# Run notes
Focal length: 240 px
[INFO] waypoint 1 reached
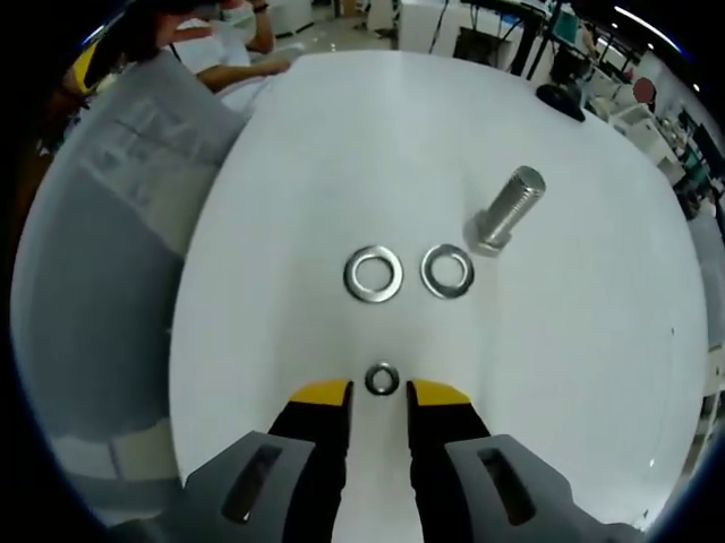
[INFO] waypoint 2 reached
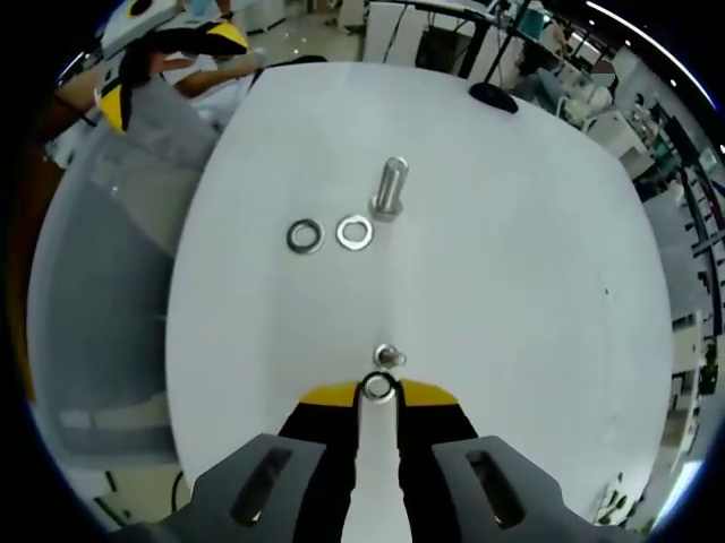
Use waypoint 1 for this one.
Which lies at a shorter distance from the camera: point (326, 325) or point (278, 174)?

point (326, 325)

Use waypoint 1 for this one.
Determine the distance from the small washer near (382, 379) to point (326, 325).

4.4 cm

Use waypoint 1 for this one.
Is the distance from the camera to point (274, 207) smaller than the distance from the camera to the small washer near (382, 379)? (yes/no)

no

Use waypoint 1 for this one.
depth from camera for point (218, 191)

16.9 cm

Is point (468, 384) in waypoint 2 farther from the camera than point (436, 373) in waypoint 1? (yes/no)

yes

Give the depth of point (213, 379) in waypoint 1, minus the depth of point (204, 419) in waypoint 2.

-3.3 cm

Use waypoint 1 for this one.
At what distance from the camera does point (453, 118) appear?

19.7 cm

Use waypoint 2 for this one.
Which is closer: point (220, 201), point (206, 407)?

point (206, 407)

